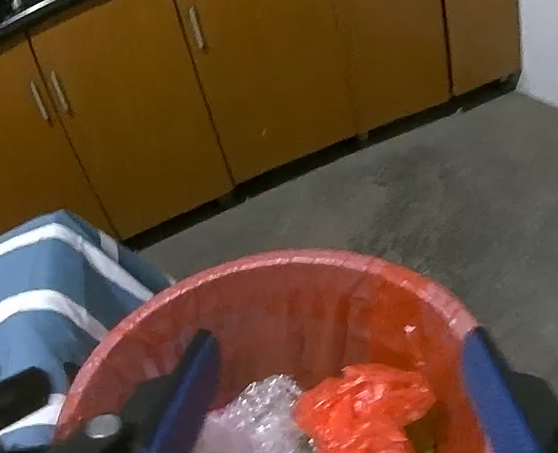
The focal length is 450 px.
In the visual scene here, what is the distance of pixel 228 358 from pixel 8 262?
0.947 feet

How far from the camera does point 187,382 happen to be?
3.96 inches

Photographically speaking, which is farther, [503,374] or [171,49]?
[171,49]

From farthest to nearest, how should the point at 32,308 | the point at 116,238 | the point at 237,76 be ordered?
the point at 116,238 > the point at 237,76 > the point at 32,308

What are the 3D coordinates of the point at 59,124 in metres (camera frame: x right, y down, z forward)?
(-0.570, -0.257, 1.030)

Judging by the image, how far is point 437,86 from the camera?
1357 millimetres

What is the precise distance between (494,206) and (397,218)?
253 mm

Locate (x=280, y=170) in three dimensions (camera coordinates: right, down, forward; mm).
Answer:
(4, -176, 1394)

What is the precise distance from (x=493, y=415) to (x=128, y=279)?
0.508 meters

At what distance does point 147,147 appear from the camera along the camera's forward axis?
1.149 m

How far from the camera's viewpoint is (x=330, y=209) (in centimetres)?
121.2

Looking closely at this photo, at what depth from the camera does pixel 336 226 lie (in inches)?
45.23

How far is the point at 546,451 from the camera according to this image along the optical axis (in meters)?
0.064

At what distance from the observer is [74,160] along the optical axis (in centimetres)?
109.0

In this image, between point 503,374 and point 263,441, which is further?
point 263,441

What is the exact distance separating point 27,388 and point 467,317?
235 mm

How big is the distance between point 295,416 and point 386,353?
0.087 meters

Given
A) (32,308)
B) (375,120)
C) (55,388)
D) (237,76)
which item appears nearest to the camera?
(55,388)

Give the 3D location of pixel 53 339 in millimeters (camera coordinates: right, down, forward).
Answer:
(-192, 92, 332)

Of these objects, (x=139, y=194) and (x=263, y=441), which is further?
(x=139, y=194)

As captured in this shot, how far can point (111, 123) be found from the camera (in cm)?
108.3

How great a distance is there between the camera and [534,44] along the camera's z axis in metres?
1.316

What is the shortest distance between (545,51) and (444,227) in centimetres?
85.8
